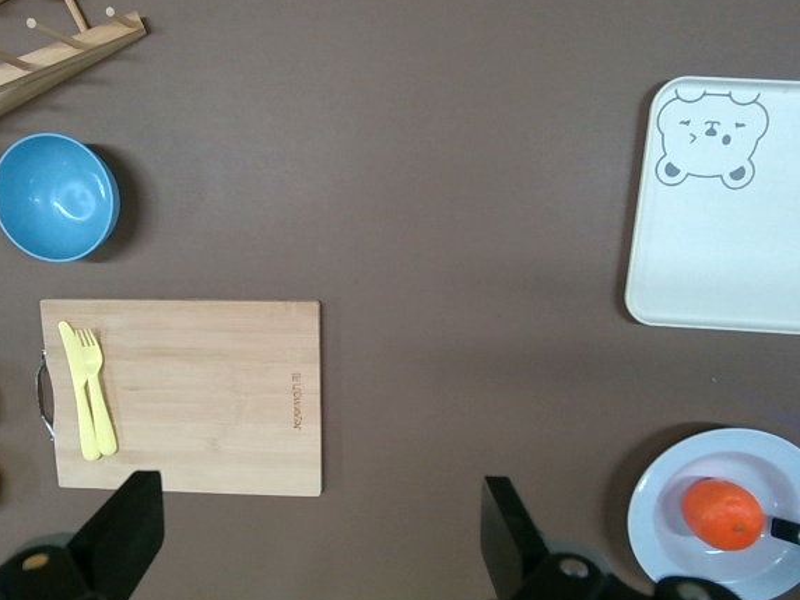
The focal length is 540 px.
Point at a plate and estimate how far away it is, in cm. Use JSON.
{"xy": [713, 260], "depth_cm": 59.9}
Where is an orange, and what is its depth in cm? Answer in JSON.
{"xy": [720, 511], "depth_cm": 60.4}
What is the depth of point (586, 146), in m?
0.59
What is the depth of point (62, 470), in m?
0.67
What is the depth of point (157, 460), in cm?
66.1
